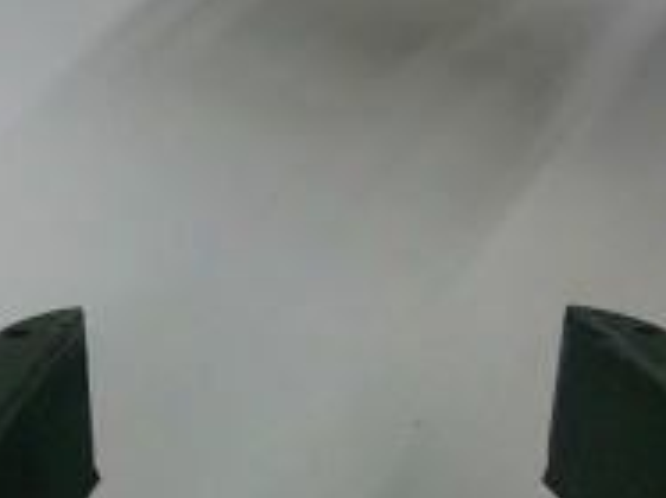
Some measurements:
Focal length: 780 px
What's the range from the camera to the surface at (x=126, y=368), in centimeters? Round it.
That's 19 centimeters.
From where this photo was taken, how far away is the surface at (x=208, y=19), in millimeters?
Approximately 271 millimeters.
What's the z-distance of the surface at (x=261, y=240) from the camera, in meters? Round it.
Depth: 0.21 meters.
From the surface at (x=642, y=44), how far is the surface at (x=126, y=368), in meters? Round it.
Around 0.18 meters.
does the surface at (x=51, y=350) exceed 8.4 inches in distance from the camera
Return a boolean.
False
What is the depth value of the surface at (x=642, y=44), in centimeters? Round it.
Estimated at 25 centimeters.
